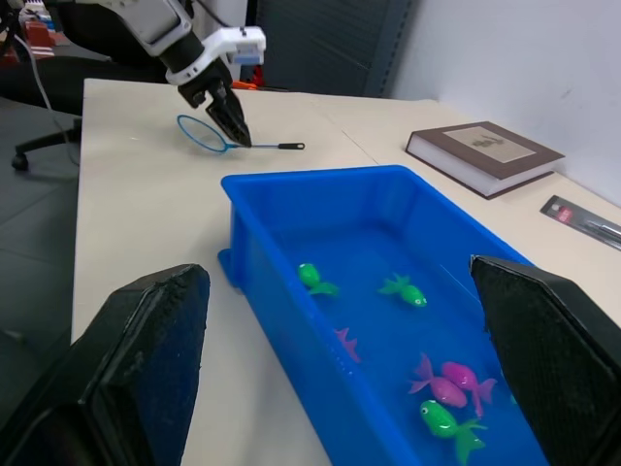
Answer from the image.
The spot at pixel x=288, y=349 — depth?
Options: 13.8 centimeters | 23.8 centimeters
23.8 centimeters
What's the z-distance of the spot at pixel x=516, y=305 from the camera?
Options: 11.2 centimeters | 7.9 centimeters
7.9 centimeters
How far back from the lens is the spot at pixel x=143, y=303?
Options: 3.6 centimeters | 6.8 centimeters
6.8 centimeters
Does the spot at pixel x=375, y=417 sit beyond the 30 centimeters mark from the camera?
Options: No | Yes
No
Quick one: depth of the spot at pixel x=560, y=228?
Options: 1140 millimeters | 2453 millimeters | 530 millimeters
530 millimeters
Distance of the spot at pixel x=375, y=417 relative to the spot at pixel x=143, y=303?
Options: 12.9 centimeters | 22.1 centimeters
12.9 centimeters
